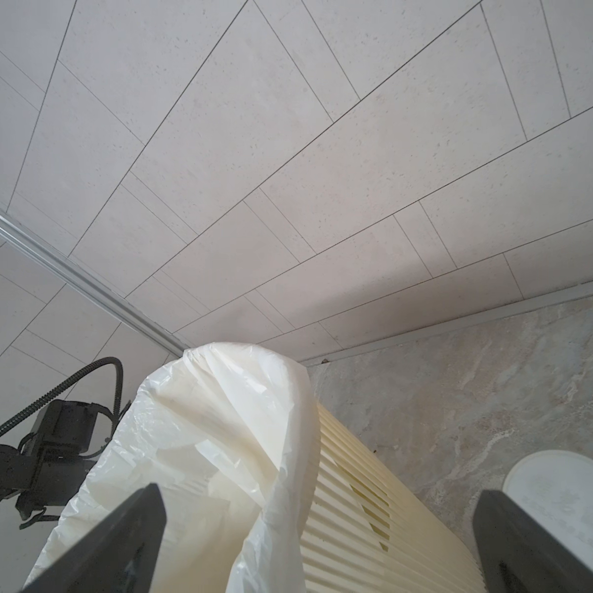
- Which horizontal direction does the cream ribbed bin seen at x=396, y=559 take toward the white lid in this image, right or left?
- Right.
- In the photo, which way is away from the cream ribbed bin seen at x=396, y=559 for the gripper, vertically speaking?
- Up.
